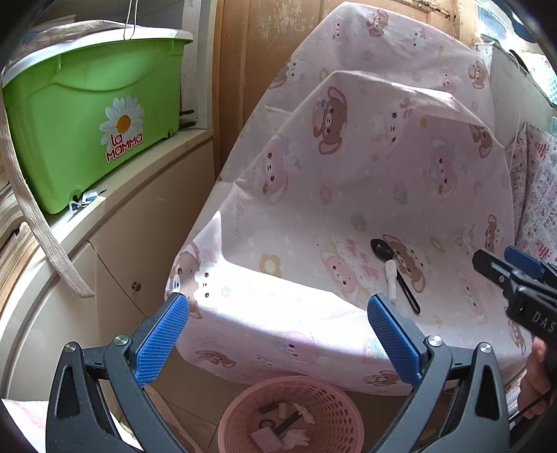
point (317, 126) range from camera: 263 mm
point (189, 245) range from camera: 209 mm
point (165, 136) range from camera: 433 mm
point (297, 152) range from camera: 268 mm
